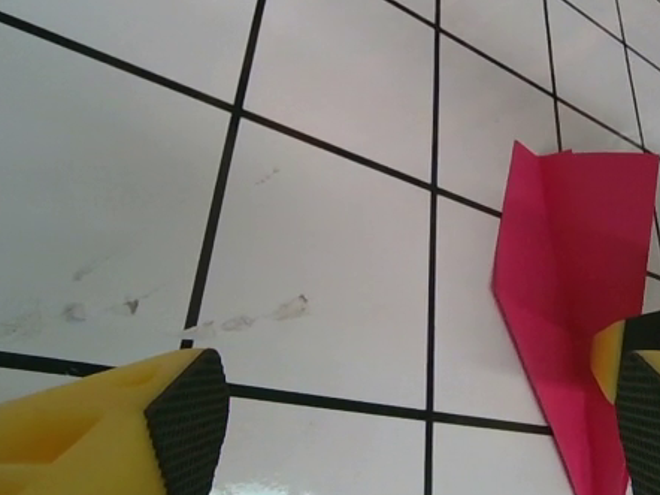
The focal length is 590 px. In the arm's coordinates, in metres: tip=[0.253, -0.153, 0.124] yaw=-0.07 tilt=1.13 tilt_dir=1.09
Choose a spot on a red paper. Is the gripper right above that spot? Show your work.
Red paper: pixel (577, 210)
Where the gripper would land: (166, 429)
Gap right in the picture ~ 0.187 m
Gap up in the picture ~ 0.117 m
Picture right, in the arm's axes = (cos(yaw), sin(yaw)) = (cos(-0.07), sin(-0.07)) = (0.998, -0.070)
Picture up, in the arm's axes = (-sin(yaw), cos(yaw)) = (0.070, 0.998)
Move = gap right * picture right + gap up * picture up = 0.187 * (0.998, -0.070) + 0.117 * (0.070, 0.998) = (0.195, 0.104) m
Target = tip + move = (0.253, -0.153) + (0.195, 0.104) = (0.448, -0.049) m
Distance to move = sqrt(0.195**2 + 0.104**2) = 0.221 m
Lined up (within 0.02 m)? 0.221 >= 0.02, so no
